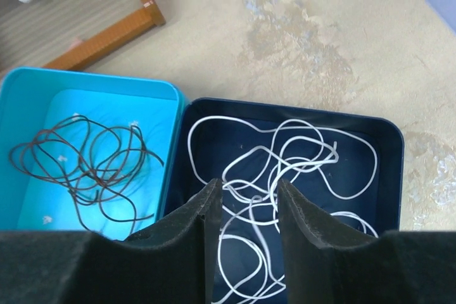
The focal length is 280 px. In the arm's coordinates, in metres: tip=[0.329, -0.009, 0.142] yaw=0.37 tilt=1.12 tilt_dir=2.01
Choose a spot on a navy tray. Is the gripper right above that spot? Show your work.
Navy tray: at (393, 152)
Going straight down, the gripper lands at: (268, 199)
Gap right in the image ~ 0.109 m
Gap up in the image ~ 0.036 m
Image right, in the arm's axes = (cos(yaw), sin(yaw)) = (cos(0.37), sin(0.37)) = (0.932, 0.362)
Image up, in the arm's axes = (-sin(yaw), cos(yaw)) = (-0.362, 0.932)
Move = gap right * image right + gap up * image up = 0.109 * (0.932, 0.362) + 0.036 * (-0.362, 0.932) = (0.089, 0.073) m
Goal = tip + move = (0.329, -0.009) + (0.089, 0.073) = (0.418, 0.064) m
Distance to move = sqrt(0.089**2 + 0.073**2) = 0.115 m
Lined up (within 0.02 m)? 0.115 >= 0.02, so no
